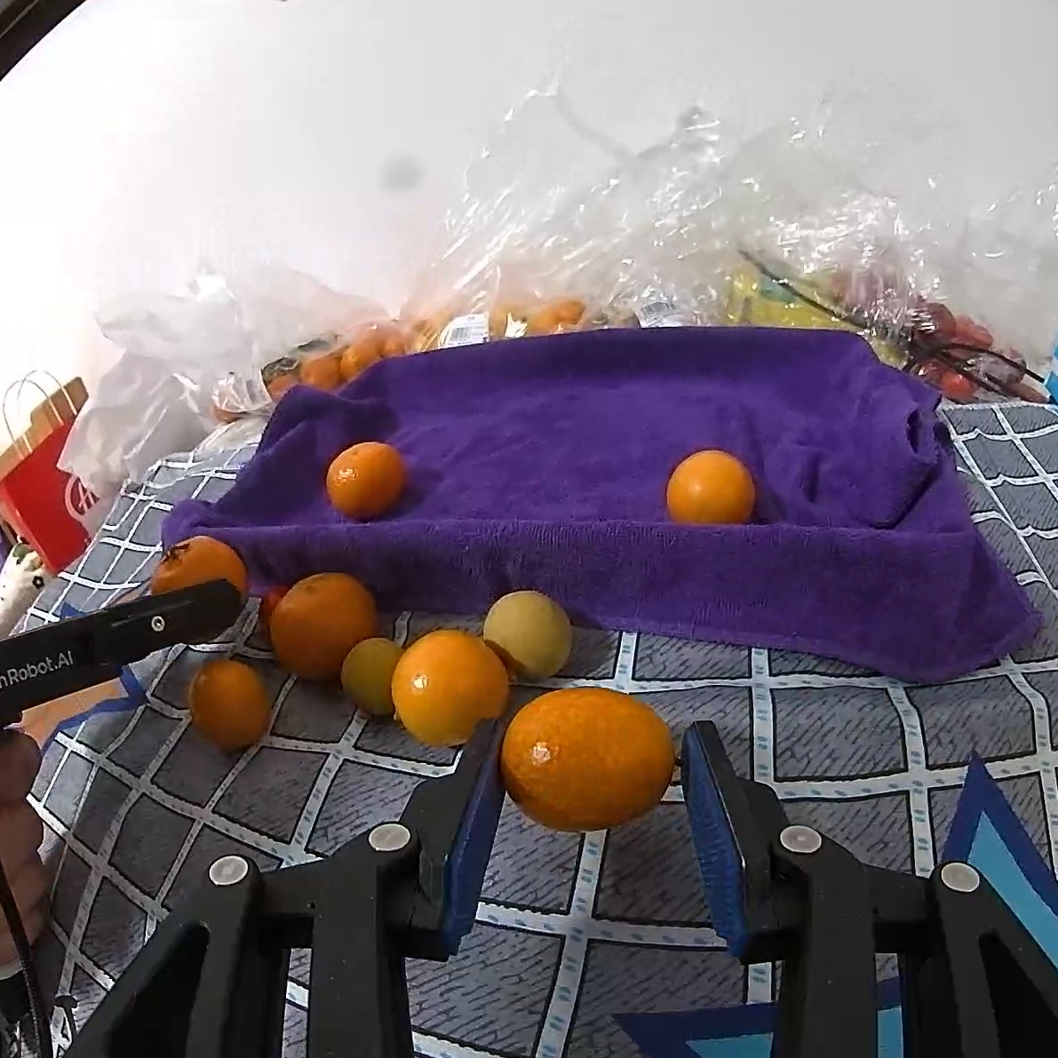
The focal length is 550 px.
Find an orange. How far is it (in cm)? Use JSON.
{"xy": [586, 759], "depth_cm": 10.3}
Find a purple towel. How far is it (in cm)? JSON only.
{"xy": [542, 454], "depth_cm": 27.0}
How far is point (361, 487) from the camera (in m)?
0.238
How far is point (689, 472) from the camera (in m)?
0.191
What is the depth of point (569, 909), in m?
0.115
